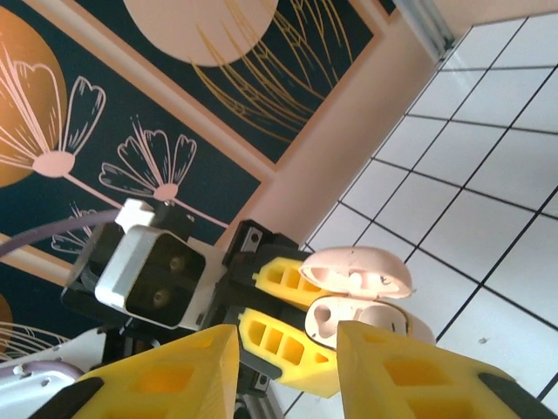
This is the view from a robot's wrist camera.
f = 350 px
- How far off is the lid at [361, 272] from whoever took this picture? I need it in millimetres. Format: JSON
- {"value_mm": 142}
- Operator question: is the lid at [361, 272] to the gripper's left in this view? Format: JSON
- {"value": false}
